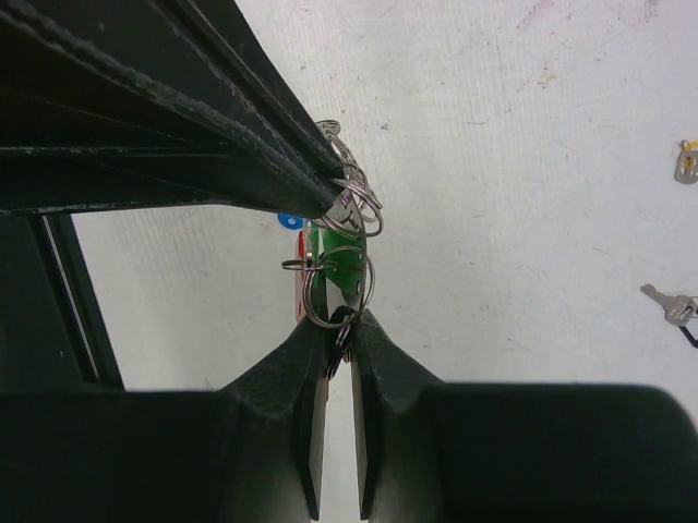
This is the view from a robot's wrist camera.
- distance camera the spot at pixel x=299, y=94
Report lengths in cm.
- 29 centimetres.
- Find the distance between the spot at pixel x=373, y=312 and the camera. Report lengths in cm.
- 32 centimetres.
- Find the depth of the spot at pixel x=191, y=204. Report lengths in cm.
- 11 centimetres.
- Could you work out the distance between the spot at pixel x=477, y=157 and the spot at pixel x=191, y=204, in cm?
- 26 centimetres.
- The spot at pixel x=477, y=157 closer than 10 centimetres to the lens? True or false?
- False.
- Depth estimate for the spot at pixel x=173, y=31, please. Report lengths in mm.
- 66 millimetres.
